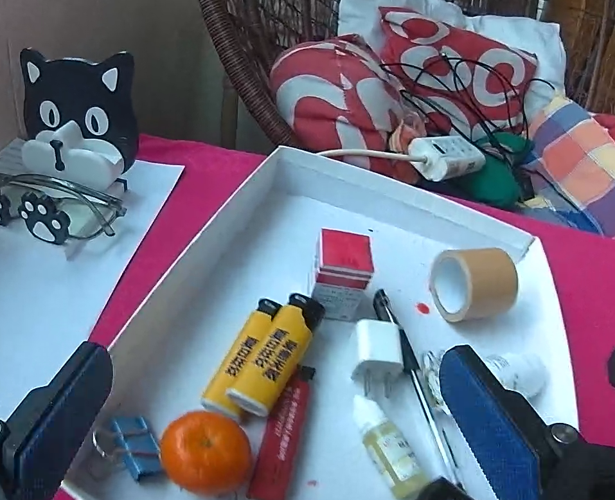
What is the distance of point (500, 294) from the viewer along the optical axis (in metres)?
0.254

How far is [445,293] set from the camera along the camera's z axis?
27.6 centimetres

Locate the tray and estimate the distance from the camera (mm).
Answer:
(280,161), 340 mm

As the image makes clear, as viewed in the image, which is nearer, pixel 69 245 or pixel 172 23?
pixel 69 245

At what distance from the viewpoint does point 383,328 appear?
22.6 centimetres

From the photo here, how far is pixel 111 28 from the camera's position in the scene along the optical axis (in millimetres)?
465

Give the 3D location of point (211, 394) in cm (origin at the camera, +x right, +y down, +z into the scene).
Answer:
(-4.8, 7.3, 18.8)

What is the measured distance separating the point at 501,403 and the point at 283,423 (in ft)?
0.421

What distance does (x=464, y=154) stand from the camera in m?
0.461

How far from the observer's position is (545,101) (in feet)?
2.279

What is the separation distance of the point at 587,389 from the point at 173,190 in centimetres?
38.7

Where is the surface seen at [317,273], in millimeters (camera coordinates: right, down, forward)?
(6, 13, 227)

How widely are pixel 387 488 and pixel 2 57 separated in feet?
1.550

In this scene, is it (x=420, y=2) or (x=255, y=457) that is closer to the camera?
(x=255, y=457)

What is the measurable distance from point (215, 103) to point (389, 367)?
1.093 m

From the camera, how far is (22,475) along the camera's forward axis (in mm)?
52

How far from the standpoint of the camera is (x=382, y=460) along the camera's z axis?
17.7 centimetres

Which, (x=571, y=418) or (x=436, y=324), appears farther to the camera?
(x=436, y=324)
